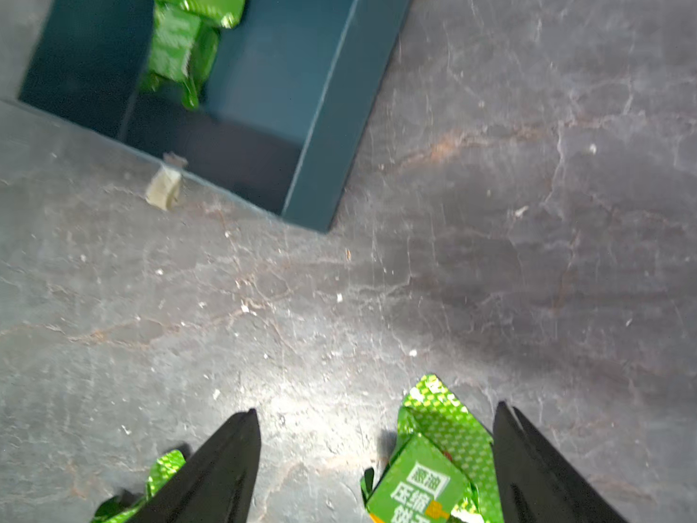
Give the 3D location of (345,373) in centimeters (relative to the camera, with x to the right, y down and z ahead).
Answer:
(-0.1, 6.2, 19.1)

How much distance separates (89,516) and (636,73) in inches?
16.80

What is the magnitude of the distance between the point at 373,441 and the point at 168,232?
190mm

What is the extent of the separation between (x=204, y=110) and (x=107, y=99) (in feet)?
0.221

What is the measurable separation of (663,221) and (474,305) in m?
0.101

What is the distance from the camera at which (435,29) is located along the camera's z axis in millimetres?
190

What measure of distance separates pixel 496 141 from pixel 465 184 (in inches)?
1.11

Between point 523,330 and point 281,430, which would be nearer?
point 523,330

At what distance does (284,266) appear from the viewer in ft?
0.682

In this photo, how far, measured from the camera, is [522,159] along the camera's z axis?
171mm

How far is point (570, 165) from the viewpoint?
163 millimetres

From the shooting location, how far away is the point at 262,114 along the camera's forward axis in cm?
21.7

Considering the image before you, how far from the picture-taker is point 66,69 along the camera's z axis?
20.9 cm

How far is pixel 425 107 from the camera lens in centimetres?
18.8

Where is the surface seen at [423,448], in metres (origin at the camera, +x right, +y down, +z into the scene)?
(0.037, 0.086, 0.156)

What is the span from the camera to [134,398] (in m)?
0.233

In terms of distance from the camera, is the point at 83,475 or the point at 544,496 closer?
the point at 544,496

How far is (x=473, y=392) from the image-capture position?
17.0 centimetres

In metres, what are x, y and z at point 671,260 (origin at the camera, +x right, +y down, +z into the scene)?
(0.161, -0.001, 0.147)

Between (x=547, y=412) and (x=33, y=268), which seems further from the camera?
(x=33, y=268)

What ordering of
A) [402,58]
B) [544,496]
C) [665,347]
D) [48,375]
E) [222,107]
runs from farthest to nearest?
[48,375] → [222,107] → [402,58] → [665,347] → [544,496]

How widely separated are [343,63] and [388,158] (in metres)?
0.059

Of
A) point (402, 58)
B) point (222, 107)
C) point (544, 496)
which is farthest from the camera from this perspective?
point (222, 107)
